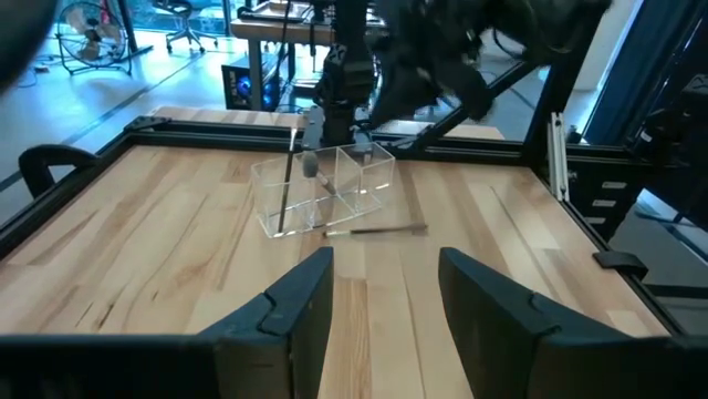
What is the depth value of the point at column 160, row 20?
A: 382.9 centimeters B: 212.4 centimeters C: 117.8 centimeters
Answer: A
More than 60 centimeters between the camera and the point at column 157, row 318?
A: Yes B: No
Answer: B
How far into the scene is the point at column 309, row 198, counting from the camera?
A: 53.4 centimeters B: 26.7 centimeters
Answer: A
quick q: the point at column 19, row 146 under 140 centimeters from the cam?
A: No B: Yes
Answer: A
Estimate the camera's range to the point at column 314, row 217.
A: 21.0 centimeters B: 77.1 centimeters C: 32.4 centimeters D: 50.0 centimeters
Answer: D
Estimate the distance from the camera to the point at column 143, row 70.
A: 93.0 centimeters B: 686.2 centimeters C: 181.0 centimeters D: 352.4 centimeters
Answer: D
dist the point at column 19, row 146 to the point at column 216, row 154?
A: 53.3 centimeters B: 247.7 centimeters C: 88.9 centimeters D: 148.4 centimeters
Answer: B
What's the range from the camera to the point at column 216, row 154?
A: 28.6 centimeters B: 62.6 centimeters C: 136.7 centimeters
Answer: B
